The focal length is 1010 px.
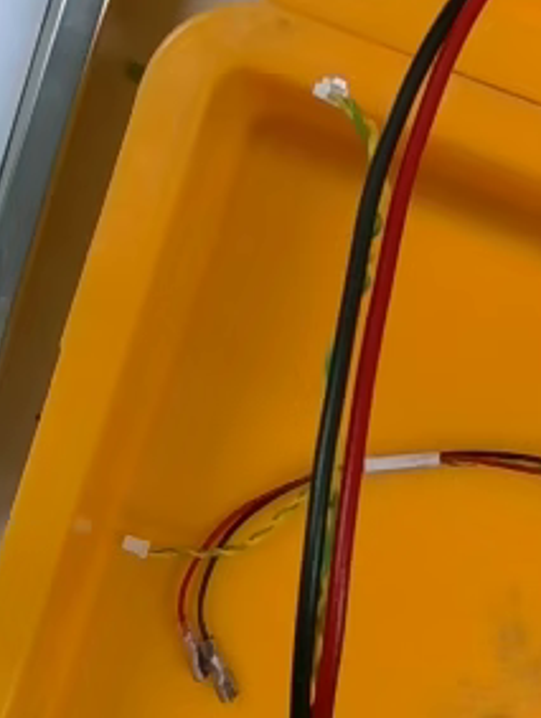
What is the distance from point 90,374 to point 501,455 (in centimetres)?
13.2

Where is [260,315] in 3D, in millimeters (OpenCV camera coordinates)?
(-3, -13, 310)

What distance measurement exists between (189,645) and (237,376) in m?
0.089

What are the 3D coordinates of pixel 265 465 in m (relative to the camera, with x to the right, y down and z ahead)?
(-0.001, 0.034, 0.317)

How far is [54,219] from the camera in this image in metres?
0.314

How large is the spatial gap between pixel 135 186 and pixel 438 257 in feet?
0.336

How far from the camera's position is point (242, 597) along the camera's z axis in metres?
0.324

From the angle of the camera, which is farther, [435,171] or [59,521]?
[435,171]

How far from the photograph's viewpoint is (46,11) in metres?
0.301

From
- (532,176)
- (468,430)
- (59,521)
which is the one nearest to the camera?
(532,176)

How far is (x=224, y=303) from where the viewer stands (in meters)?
0.311

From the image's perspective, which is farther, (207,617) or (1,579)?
(207,617)

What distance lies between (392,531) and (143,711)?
0.104m

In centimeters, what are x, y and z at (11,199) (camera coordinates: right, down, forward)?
(-7.4, -4.6, 29.2)

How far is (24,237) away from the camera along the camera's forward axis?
0.957ft

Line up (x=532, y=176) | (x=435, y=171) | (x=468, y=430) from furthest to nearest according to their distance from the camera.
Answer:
(x=468, y=430) → (x=435, y=171) → (x=532, y=176)

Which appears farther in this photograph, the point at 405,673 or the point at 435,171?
the point at 405,673

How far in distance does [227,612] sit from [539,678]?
0.104 metres

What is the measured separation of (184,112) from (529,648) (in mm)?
200

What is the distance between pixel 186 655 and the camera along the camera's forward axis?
32.8 centimetres

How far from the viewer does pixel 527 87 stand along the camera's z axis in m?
0.232

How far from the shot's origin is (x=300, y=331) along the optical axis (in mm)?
310

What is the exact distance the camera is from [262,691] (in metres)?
0.328
